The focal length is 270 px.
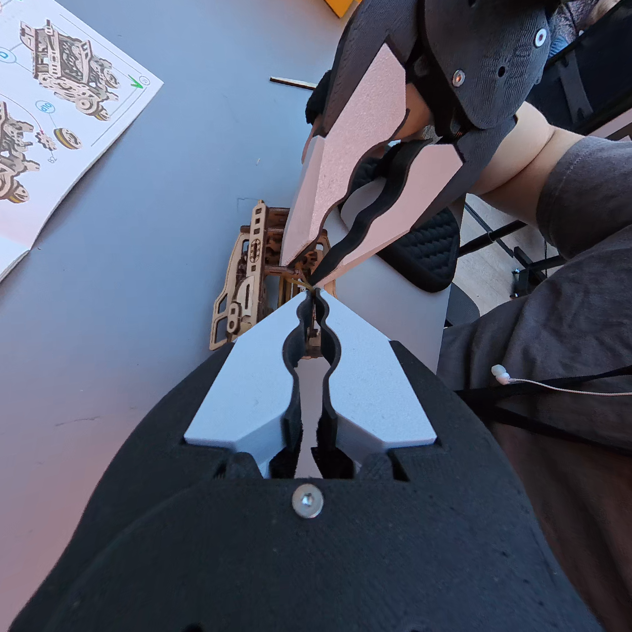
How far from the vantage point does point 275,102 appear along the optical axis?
9.72 inches

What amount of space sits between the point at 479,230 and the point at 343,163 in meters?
2.29

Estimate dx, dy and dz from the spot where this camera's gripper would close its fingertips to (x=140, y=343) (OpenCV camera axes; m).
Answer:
(-0.107, 0.031, 0.009)

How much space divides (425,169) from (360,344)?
0.330 feet

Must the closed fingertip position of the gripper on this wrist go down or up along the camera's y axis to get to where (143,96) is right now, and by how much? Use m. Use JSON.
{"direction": "up", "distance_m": 0.140}

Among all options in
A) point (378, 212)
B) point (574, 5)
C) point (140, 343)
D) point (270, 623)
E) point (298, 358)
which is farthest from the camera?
point (574, 5)

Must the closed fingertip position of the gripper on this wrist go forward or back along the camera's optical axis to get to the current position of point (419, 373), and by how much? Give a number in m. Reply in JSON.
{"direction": "back", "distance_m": 0.070}

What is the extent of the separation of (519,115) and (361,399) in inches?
14.46

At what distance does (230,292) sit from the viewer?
14.9 centimetres

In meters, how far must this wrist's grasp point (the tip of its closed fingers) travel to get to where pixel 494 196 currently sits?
0.35

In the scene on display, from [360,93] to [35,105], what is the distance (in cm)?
18.6

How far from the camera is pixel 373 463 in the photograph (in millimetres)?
59

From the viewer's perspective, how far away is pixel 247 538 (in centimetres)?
4.5

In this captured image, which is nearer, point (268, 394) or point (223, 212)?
point (268, 394)

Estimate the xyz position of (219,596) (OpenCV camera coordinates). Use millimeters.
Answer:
(-14, 42, 40)

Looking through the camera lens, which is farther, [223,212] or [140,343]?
[223,212]

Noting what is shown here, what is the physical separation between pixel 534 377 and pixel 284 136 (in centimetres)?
33.2

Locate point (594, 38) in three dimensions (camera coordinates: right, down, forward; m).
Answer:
(1.376, -1.371, 1.308)

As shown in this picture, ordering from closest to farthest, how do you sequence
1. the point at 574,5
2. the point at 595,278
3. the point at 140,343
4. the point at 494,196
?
1. the point at 140,343
2. the point at 595,278
3. the point at 494,196
4. the point at 574,5

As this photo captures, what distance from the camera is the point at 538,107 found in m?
1.53

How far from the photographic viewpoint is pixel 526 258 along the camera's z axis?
2.22 m

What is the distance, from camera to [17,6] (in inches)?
6.19

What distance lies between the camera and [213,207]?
0.20 metres

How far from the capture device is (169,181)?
0.613 ft

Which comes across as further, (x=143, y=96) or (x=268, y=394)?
(x=143, y=96)

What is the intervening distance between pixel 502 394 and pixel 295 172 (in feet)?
0.96

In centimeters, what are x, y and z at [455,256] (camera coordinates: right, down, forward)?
(17.4, -7.5, 33.1)
